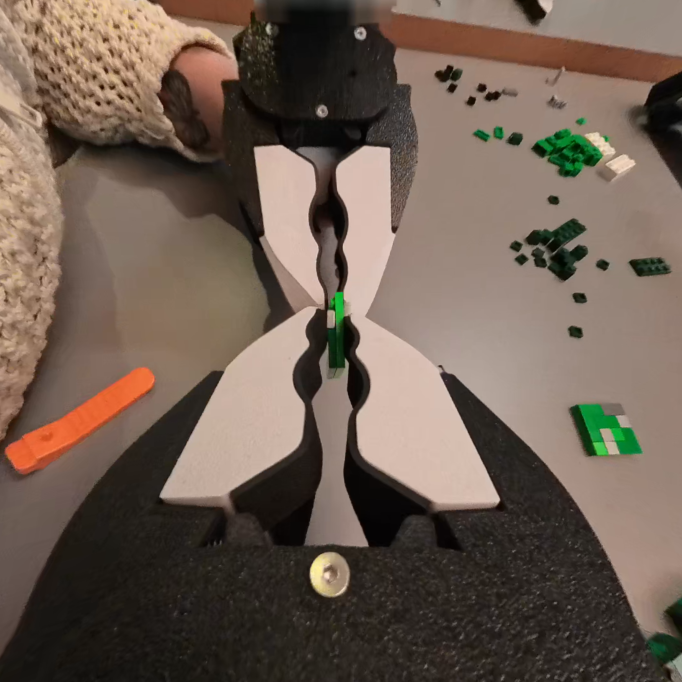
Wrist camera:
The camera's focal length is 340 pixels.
the surface at (134, 115) distance from viewpoint:
23.2 cm
the knit sleeve at (18, 156) range from camera:
12.9 cm
camera-to-surface at (330, 525) distance:
17.9 cm
